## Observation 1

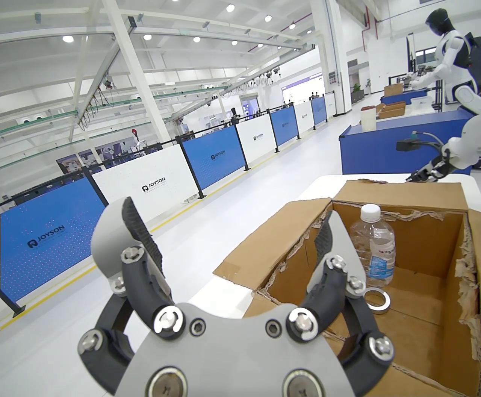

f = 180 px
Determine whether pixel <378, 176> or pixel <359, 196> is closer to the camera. pixel <359, 196>
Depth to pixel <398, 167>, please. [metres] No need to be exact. 1.00
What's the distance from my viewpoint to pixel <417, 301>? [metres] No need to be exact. 0.32
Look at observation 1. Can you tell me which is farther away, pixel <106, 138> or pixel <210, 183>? pixel <106, 138>
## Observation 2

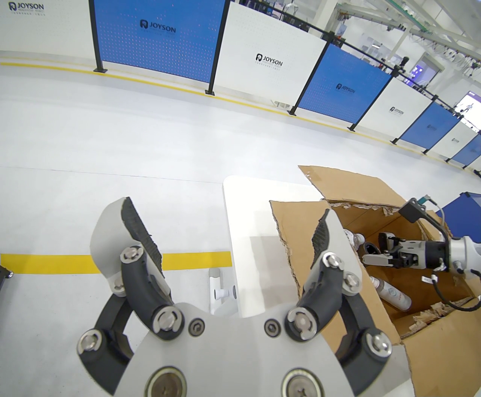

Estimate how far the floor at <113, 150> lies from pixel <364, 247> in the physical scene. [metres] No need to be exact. 1.68
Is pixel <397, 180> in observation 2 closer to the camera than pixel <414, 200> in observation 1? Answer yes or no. No.
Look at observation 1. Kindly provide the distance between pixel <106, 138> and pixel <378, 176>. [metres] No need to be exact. 9.30
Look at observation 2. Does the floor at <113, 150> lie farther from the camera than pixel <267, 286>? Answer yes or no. Yes.
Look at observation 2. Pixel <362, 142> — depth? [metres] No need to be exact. 3.16
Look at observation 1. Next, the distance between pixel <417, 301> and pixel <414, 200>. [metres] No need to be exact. 0.20
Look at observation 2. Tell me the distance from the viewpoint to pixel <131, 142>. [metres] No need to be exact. 1.51
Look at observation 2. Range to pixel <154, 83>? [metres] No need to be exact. 2.35
